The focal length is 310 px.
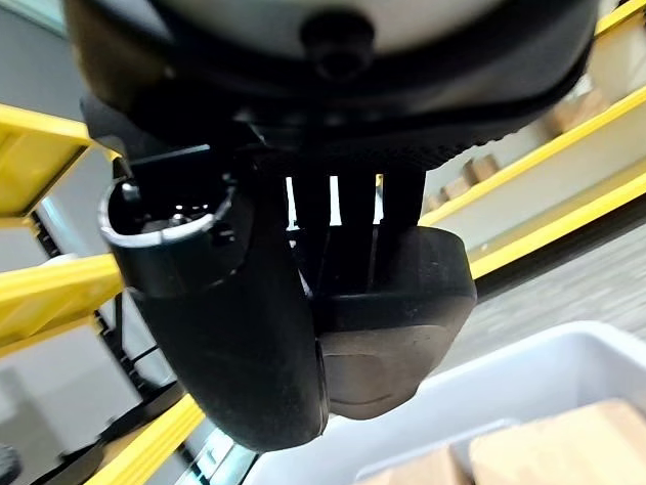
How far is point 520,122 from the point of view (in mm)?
77

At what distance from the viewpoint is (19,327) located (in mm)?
589

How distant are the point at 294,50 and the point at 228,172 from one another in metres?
0.031

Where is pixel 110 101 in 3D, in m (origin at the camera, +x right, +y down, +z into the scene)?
(-0.045, -0.030, 0.066)

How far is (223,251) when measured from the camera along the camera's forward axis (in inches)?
3.90

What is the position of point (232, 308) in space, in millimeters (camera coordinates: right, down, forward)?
(-31, 23, 107)

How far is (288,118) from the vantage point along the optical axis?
2.53 inches

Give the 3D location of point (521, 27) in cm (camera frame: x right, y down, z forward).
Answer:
(3.5, -3.7, 5.5)

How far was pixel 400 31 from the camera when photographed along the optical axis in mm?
53

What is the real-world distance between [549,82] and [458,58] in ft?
0.083

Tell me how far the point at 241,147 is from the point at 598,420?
0.425 metres

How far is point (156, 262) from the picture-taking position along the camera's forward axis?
10.5cm

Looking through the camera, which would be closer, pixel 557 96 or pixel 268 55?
pixel 268 55

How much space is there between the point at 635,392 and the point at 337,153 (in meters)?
0.382

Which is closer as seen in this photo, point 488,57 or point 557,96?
point 488,57

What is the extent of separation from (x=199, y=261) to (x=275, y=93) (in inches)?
2.53

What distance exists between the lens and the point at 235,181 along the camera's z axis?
0.077 m

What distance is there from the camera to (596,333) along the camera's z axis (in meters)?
0.326

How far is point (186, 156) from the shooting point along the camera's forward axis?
0.073 m

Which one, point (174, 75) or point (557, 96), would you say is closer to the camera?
point (174, 75)

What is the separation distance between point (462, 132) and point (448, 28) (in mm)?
21
